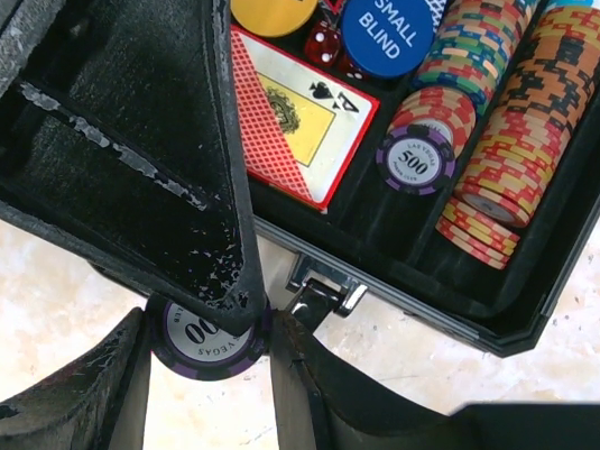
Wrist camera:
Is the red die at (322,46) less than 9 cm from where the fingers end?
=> no
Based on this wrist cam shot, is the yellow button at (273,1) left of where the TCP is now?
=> no
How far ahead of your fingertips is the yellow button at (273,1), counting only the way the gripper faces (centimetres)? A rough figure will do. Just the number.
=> 17
